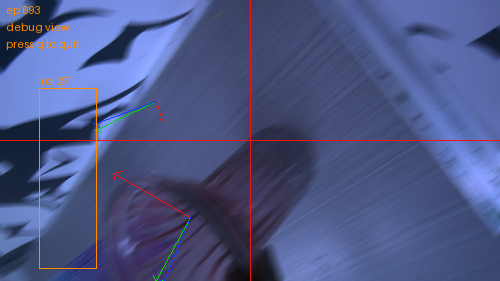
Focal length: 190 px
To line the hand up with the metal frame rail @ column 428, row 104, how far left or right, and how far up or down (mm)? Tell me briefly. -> Jog 221 millimetres right and 32 millimetres up.
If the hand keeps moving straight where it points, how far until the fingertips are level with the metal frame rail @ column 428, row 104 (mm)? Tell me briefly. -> Roughly 165 millimetres.
